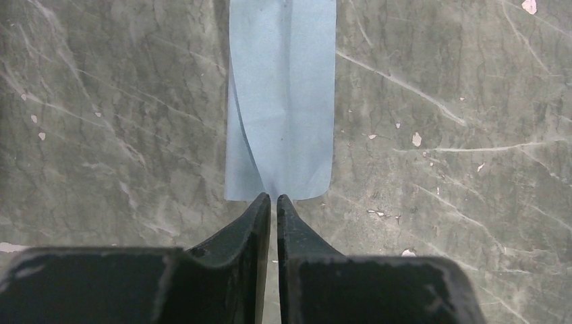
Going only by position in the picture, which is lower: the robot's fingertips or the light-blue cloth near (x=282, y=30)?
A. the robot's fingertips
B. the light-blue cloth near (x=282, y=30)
A. the robot's fingertips
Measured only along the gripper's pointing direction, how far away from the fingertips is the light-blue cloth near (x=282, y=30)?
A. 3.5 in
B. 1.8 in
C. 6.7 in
A. 3.5 in
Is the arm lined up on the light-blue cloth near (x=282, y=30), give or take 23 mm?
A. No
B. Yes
A. No
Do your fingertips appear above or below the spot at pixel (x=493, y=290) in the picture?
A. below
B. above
B. above
